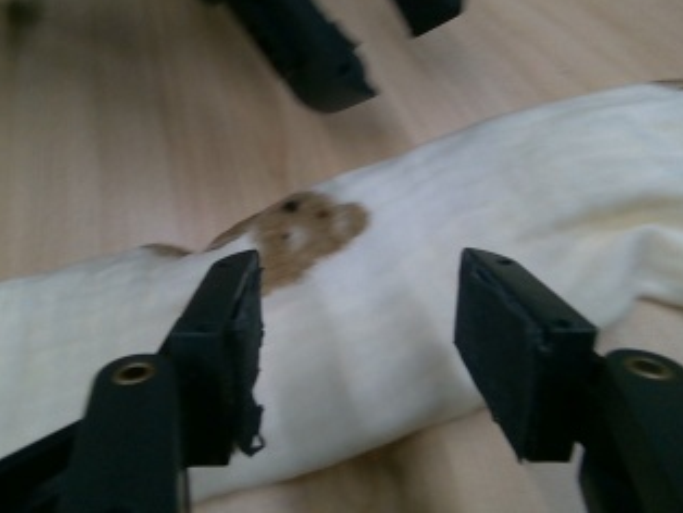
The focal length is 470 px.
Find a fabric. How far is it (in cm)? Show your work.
Location: (612, 185)
Edge pixels: (315, 190), (397, 438)
Span in the image = sqrt((397 - 315)^2 + (438 - 190)^2) = 261 px
Physical span ≈ 7.8 cm
Depth = focal length * physical span / span in the image = 470 * 7.8 / 261 = 14.0 cm
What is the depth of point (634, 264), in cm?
13.6
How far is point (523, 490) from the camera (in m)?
0.113
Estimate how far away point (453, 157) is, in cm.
15.4
